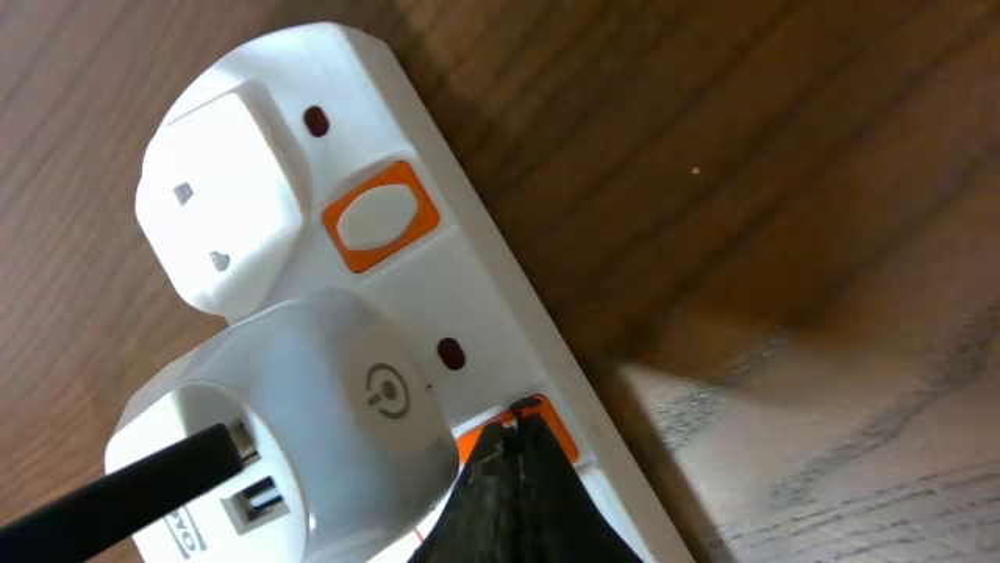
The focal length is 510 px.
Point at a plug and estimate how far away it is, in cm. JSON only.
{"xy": [216, 196], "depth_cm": 11.2}
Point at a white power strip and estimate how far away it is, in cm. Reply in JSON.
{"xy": [346, 210], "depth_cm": 10.5}
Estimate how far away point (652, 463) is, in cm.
11.5
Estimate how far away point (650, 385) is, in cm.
11.2
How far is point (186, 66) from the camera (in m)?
0.15
